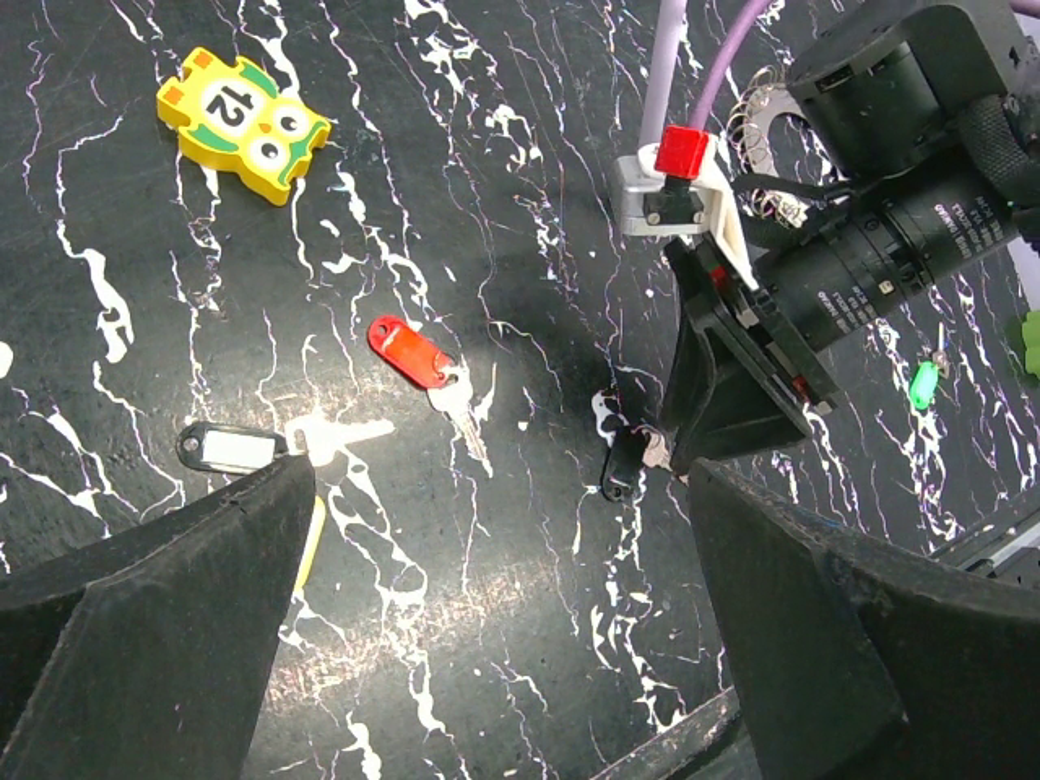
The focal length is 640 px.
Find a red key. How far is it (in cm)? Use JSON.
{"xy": [398, 345], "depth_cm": 33.7}
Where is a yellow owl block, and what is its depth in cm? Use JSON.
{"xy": [233, 121], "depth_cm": 30.4}
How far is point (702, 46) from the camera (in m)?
0.502
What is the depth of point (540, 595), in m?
0.352
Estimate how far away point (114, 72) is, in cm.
30.1
